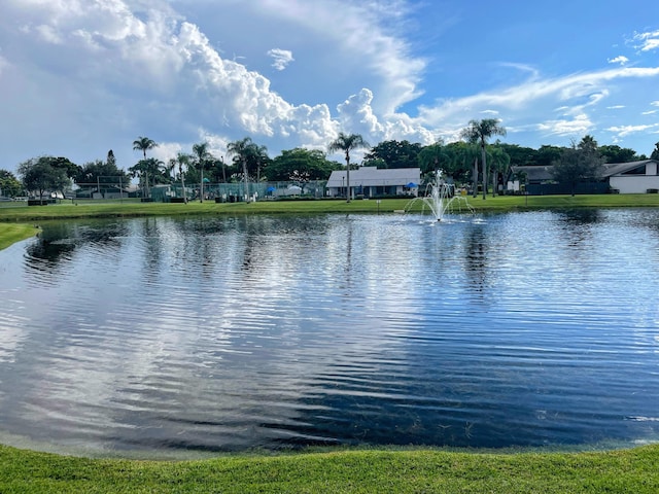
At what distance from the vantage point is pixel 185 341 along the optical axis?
9.49 metres

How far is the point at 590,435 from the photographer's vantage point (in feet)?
18.0

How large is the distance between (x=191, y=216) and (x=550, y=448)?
51288mm

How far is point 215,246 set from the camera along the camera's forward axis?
2500 centimetres

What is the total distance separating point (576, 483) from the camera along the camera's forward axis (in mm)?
4109

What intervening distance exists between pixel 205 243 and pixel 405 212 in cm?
2666

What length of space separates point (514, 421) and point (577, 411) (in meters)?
0.92

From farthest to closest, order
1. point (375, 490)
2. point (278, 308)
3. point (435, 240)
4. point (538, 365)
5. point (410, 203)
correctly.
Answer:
point (410, 203) → point (435, 240) → point (278, 308) → point (538, 365) → point (375, 490)

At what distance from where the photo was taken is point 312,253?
21094 mm

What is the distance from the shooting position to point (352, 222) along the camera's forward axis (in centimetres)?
3866

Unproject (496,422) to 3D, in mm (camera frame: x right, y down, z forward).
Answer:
(2035, 2135, 5863)

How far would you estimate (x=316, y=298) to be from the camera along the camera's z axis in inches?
500

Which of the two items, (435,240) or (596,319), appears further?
(435,240)

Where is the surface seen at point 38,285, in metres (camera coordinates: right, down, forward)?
(-9.52, 1.26, 15.77)

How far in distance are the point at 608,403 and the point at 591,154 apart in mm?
72460

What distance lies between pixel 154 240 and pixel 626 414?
27099mm

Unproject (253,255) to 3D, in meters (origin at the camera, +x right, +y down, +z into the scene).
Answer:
(-3.32, 0.38, 21.14)

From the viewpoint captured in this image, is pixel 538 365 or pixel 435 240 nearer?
pixel 538 365

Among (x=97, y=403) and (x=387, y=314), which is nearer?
(x=97, y=403)

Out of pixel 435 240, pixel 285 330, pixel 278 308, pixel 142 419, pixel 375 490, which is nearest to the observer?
pixel 375 490

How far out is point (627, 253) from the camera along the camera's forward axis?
60.4ft

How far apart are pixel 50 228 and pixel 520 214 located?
40.5 meters

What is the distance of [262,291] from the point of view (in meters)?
13.8
